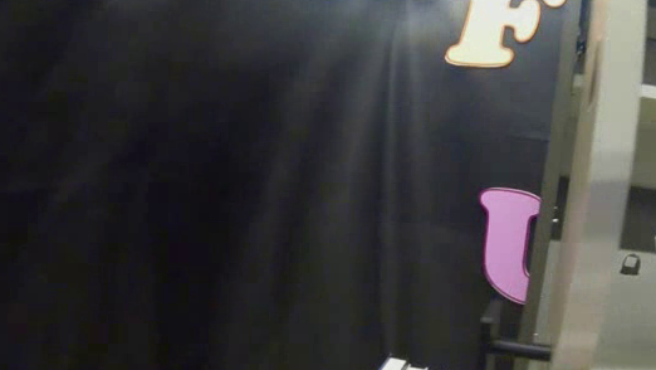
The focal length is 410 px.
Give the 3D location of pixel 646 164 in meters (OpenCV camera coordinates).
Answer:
(0.466, -0.046, 0.460)

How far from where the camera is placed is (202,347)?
0.63 m

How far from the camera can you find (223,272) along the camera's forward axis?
0.67 meters

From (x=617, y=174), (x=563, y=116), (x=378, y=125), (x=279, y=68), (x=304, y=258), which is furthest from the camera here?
(x=378, y=125)

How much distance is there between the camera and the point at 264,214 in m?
0.73

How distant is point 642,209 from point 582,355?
515 millimetres

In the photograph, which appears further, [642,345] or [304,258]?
[304,258]

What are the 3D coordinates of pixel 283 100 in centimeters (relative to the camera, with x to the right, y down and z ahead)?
(-9.0, -17.1, 72.5)

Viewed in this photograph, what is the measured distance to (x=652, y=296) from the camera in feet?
1.50

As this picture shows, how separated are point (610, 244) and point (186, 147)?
23.02 inches

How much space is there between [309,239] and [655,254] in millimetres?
641

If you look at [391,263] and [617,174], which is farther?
[391,263]

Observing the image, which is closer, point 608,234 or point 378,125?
point 608,234

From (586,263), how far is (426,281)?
0.84m

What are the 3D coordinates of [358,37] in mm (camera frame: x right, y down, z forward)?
(41, -364, 839)

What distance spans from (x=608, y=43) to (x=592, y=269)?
0.09 meters

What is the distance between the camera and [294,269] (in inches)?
30.92

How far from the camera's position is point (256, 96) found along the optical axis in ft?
2.23

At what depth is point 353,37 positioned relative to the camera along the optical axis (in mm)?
828

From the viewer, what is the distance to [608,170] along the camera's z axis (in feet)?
0.36

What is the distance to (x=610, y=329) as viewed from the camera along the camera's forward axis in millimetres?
496

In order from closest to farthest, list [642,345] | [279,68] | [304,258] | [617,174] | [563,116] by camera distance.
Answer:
[617,174] < [563,116] < [642,345] < [279,68] < [304,258]

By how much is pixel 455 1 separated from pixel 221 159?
70.5 cm
